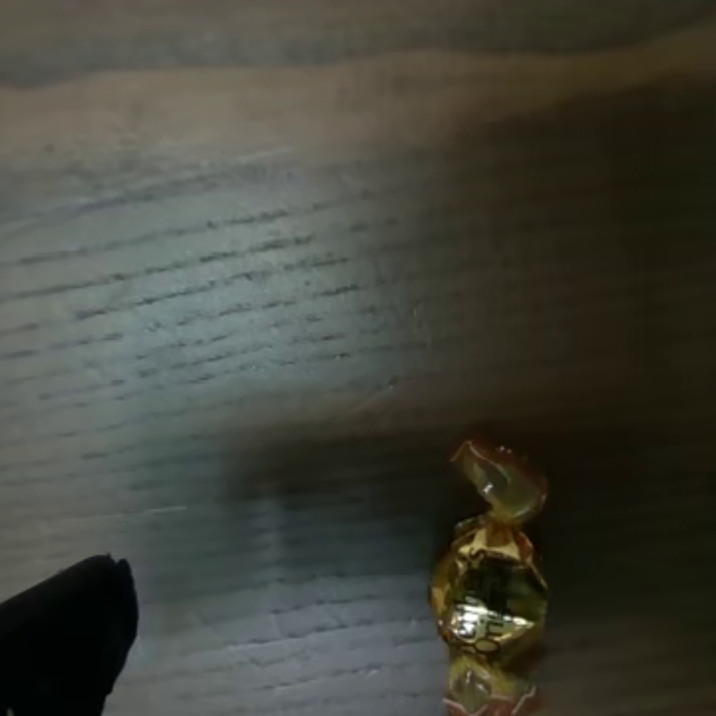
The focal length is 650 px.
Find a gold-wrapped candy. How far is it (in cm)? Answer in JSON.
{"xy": [488, 577], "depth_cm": 11.3}
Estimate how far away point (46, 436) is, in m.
0.12
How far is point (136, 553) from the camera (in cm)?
12.4
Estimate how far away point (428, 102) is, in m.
0.11
